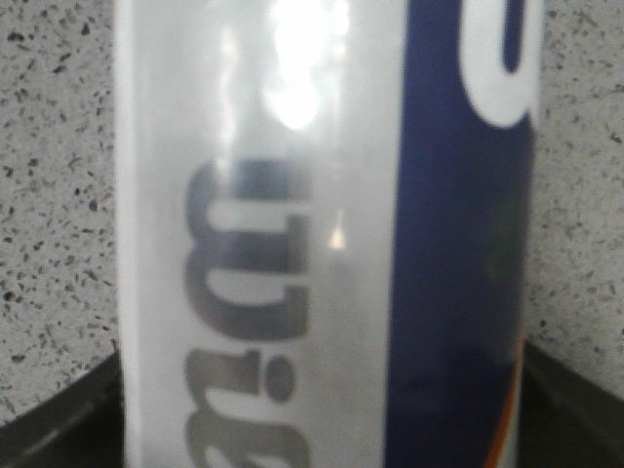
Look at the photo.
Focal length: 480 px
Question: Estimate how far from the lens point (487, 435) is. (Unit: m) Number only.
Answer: 0.074

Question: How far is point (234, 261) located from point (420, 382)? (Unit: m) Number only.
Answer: 0.030

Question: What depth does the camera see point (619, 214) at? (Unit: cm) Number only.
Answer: 13.9

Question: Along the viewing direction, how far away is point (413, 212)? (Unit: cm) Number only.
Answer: 6.1

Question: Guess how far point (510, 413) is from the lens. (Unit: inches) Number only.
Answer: 3.1

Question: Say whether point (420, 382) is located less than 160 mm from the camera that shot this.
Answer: yes

